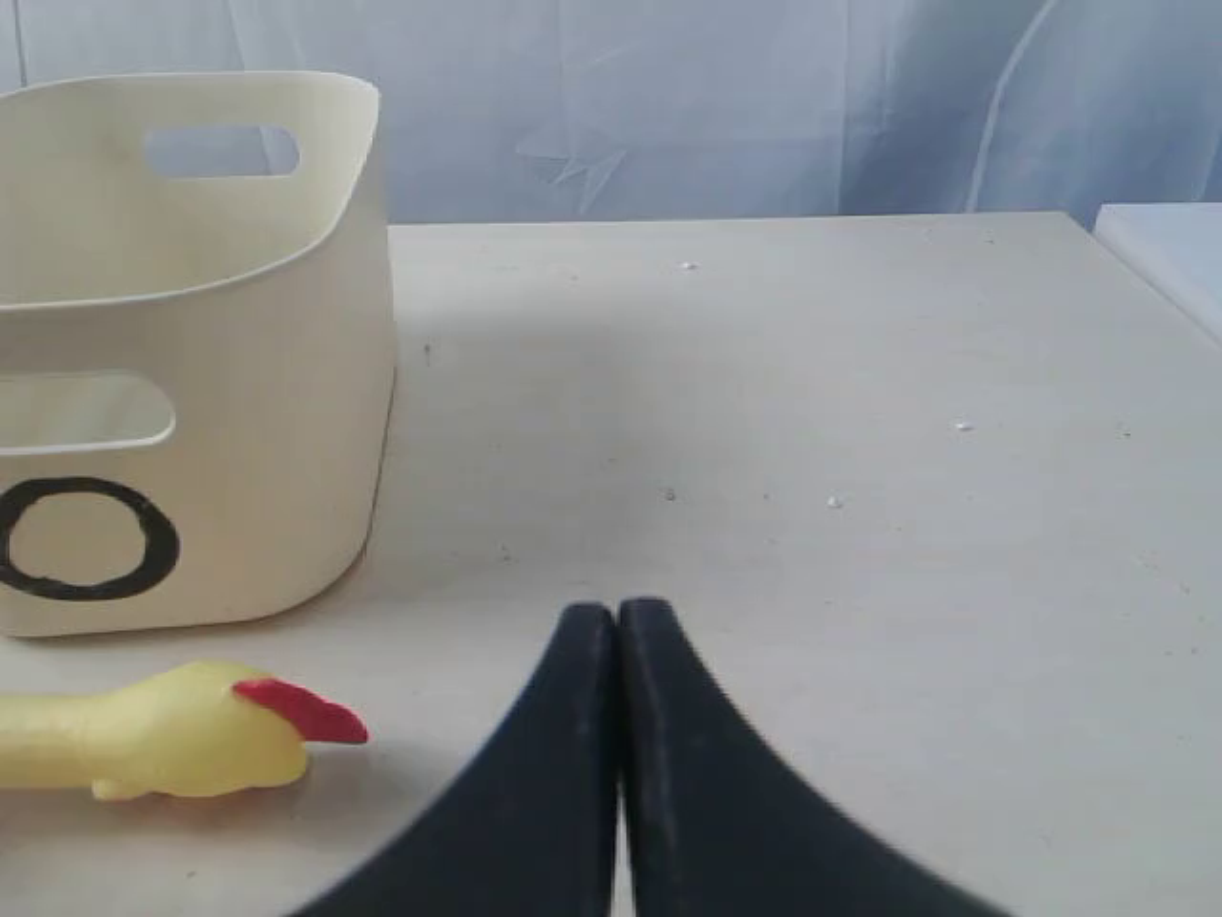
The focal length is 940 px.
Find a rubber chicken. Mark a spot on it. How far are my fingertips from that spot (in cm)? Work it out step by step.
Where the fingertips would meet: at (620, 681), depth ≈ 12.0 cm
Rubber chicken: at (201, 726), depth ≈ 27.6 cm
Forward = object depth − fingertip depth = 27.6 − 12.0 = 15.6 cm
Right of the fingertips ≈ -12.0 cm
Down from the fingertips ≈ 5.6 cm
Straight-line distance = √(forward² + right² + down²) = √(15.6² + (-12.0)² + 5.6²) = 20.5 cm
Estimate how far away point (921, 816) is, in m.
0.302
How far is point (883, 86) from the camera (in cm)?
73.8
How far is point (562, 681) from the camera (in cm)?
9.5
